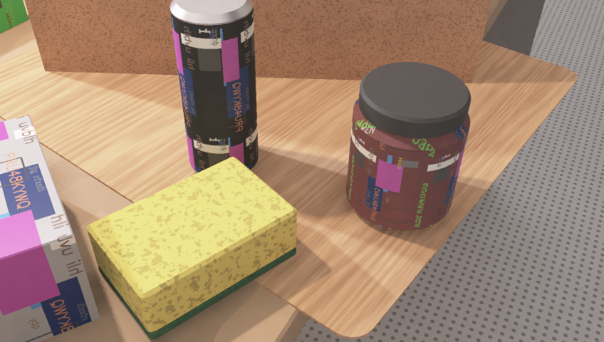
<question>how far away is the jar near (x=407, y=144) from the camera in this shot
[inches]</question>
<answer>14.6 in</answer>
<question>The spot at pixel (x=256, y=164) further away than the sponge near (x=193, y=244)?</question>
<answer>yes</answer>
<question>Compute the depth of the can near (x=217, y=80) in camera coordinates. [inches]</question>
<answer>15.7 in</answer>
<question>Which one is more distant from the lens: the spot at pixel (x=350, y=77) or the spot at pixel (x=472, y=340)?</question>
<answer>the spot at pixel (x=472, y=340)</answer>
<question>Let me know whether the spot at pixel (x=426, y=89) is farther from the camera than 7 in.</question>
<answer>yes</answer>
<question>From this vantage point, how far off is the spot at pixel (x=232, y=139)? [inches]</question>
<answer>17.1 in</answer>
